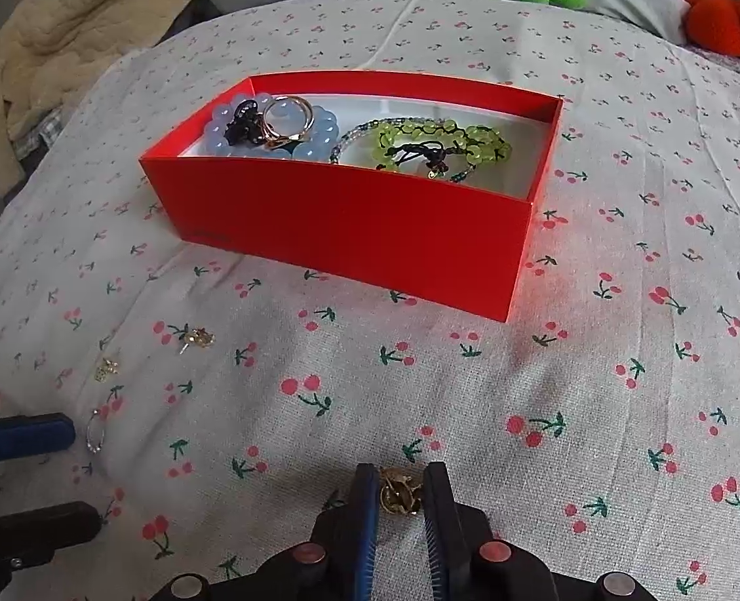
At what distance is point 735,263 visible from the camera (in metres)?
0.15

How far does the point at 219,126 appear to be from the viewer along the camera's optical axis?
18.7 cm

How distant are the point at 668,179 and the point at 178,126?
0.27m

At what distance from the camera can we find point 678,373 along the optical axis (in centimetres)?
11.7

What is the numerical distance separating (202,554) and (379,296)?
0.12m

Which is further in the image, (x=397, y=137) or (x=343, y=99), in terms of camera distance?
(x=343, y=99)

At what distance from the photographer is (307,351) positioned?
0.15 m

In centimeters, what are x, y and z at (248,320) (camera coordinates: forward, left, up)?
(16.2, 5.0, -0.7)

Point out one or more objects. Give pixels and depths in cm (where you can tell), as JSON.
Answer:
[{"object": "beige quilt", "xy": [93, 10]}, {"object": "gold earring", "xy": [400, 491], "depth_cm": 10.7}, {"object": "cherry-print sheet", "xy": [662, 338], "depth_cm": 12.8}]

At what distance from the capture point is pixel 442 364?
136 millimetres

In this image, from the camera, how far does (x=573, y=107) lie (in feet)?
0.81

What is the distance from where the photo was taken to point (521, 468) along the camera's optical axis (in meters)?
0.11

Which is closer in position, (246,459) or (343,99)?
(246,459)

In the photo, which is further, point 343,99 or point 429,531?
point 343,99

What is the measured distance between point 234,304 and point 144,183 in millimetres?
158

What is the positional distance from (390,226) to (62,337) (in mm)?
186

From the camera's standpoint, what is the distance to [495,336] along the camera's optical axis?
0.14 meters

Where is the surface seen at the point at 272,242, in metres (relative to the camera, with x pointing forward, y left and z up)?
(0.173, 0.043, 0.026)
